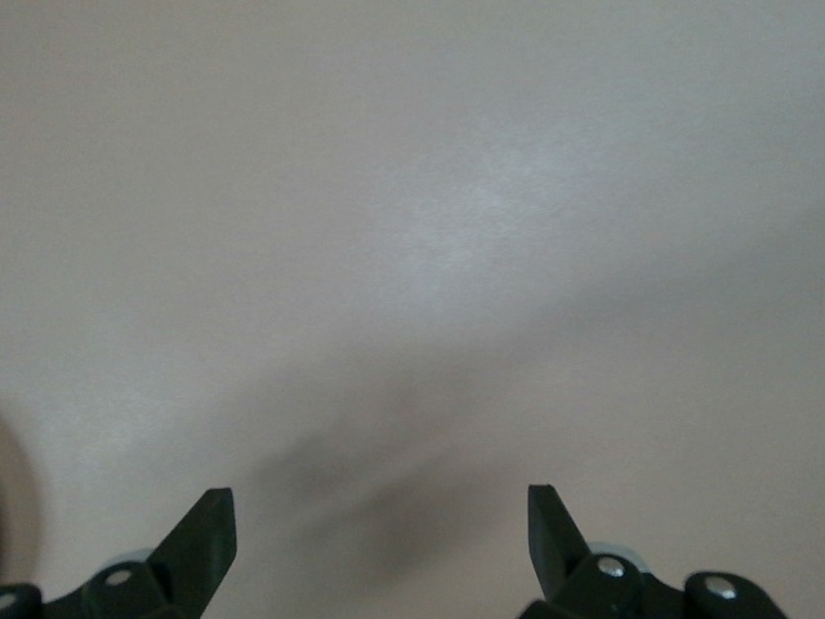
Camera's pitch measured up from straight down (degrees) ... 3
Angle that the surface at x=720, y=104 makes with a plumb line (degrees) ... 90
